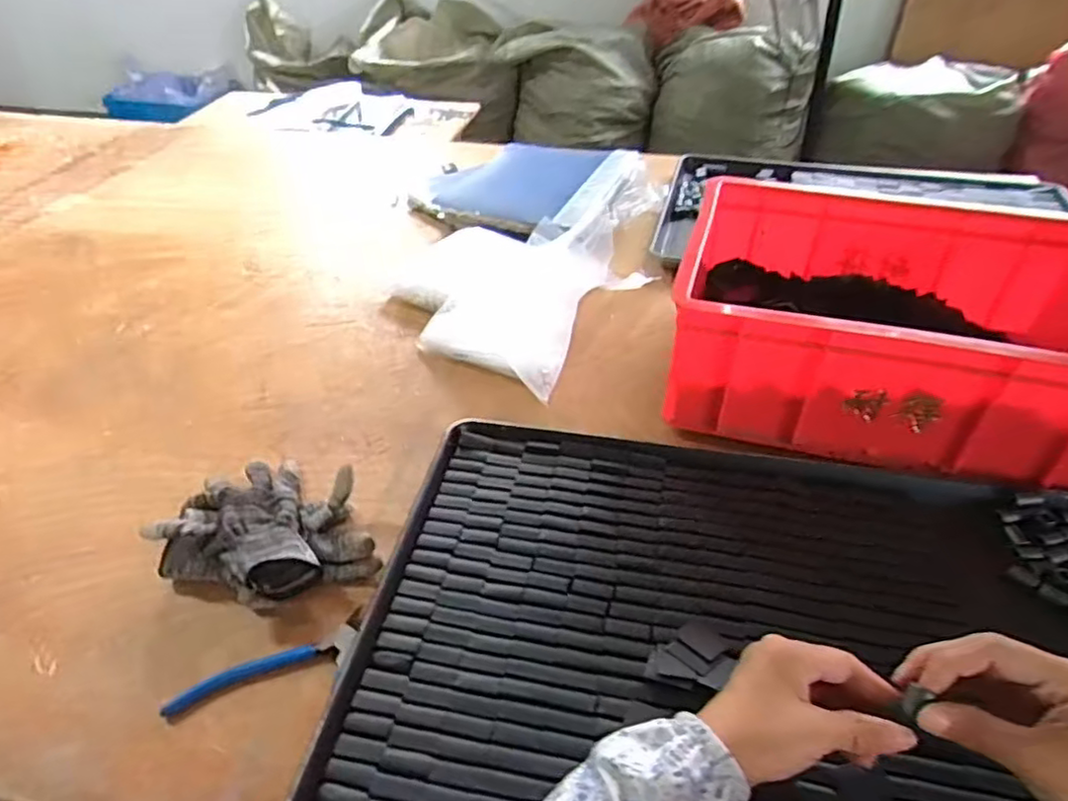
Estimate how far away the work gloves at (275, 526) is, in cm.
56.0
